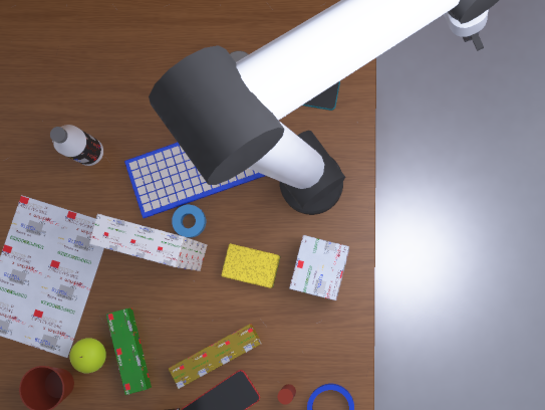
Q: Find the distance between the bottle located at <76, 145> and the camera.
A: Around 1.53 metres
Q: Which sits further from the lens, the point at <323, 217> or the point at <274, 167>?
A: The point at <323, 217>
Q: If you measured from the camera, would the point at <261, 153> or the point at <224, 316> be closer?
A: The point at <261, 153>
